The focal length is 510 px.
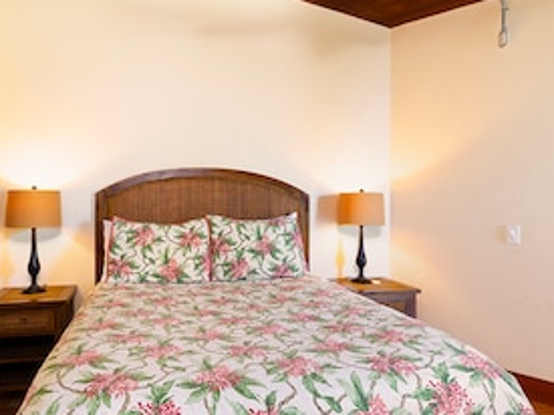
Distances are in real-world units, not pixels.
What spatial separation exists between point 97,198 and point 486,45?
9.21ft

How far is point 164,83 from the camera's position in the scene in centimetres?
359

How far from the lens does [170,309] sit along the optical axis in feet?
7.68

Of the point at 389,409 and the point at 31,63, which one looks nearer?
the point at 389,409

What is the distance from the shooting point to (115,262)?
3.02 metres

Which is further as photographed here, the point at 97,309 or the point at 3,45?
the point at 3,45

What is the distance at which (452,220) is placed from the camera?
148 inches

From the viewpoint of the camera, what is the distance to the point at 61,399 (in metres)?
1.32

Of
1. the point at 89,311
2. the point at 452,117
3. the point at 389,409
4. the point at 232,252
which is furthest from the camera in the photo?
the point at 452,117

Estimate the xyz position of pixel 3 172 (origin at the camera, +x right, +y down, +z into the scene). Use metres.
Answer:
(-1.81, -0.23, 3.23)

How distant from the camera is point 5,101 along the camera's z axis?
3232 millimetres

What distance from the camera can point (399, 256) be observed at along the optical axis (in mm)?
4111

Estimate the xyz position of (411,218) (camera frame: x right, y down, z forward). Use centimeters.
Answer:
(101, 8, 403)

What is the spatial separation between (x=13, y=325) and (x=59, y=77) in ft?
5.36

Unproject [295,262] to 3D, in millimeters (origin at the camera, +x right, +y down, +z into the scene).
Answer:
(97, 348, 3286)

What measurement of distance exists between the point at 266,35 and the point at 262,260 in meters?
1.75

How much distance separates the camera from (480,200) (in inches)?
141

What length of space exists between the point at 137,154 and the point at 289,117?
1168mm

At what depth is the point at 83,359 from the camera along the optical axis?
5.14 ft

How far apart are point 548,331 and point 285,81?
95.0 inches

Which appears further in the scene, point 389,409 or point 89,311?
point 89,311

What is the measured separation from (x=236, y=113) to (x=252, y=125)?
0.49ft

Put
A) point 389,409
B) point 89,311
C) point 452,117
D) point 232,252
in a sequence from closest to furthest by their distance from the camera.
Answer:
point 389,409 < point 89,311 < point 232,252 < point 452,117
